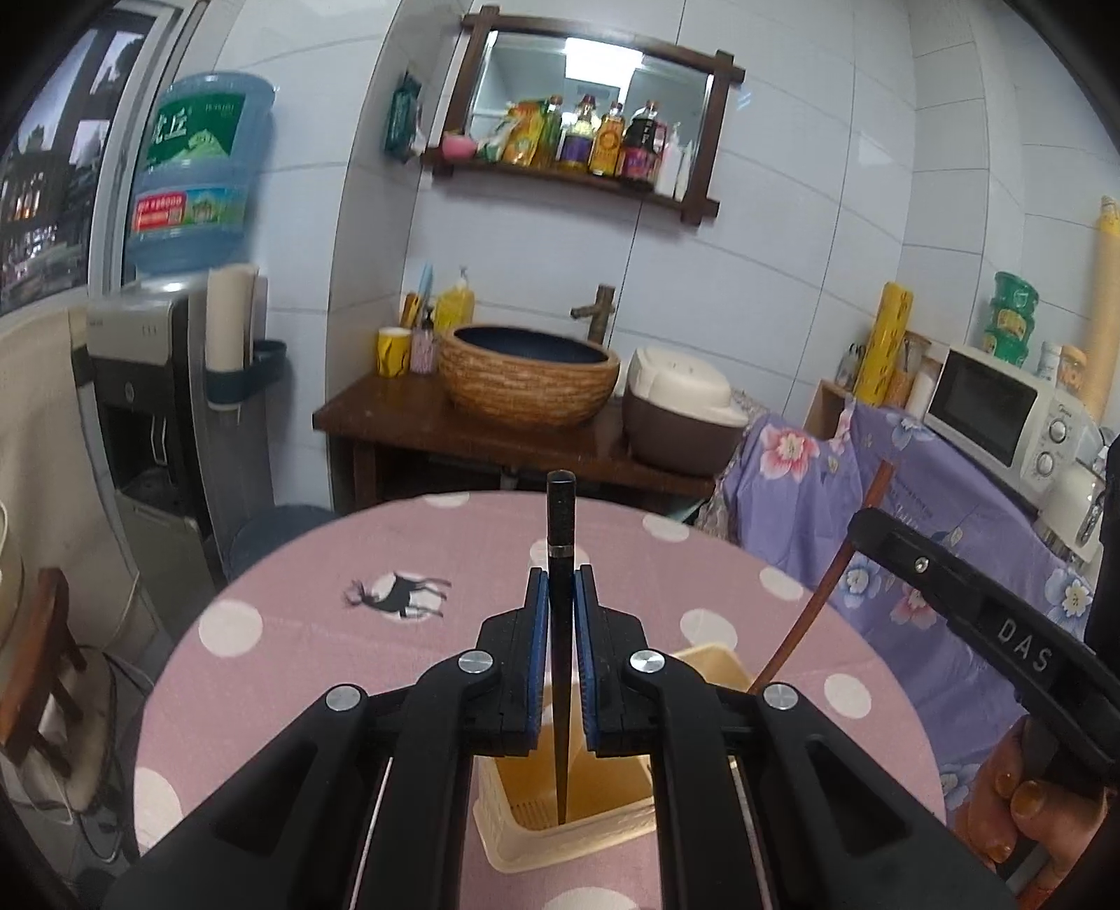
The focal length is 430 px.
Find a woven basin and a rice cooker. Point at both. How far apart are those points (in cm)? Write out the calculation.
Woven basin: pixel (528, 381), depth ~ 73.9 cm
Rice cooker: pixel (683, 416), depth ~ 70.2 cm
Difference in the image plane ~ 27.0 cm
Depth difference = 73.9 - 70.2 = 3.7 cm
Total distance = sqrt(difference in the image plane**2 + depth difference**2) = sqrt(27.0**2 + 3.7**2) = 27.3 cm
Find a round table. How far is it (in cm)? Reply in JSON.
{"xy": [315, 602], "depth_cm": 35.5}
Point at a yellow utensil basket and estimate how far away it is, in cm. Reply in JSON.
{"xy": [560, 834], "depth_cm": 11.8}
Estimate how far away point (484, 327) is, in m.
0.980
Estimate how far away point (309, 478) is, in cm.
85.9
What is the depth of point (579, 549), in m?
0.528
